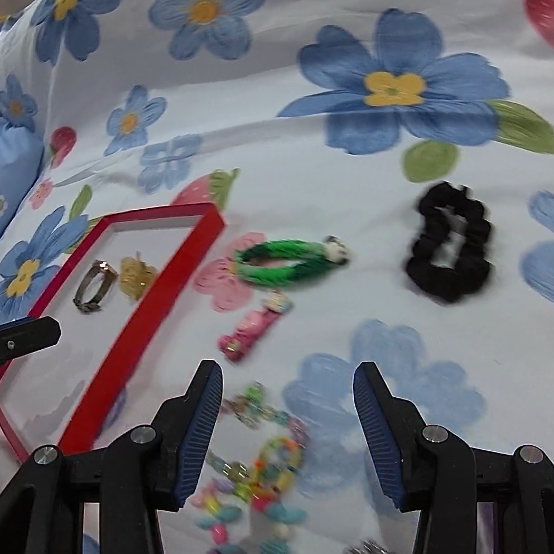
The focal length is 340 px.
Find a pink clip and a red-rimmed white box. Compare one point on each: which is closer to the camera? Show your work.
Pink clip: pixel (235, 346), depth ≈ 22.4 cm
Red-rimmed white box: pixel (77, 376), depth ≈ 26.5 cm
Depths: 22.4 < 26.5
Closer: pink clip
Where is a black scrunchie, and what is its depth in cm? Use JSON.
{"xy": [449, 283], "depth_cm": 18.8}
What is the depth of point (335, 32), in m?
0.369
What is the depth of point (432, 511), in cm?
5.1
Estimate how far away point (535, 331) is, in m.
0.157
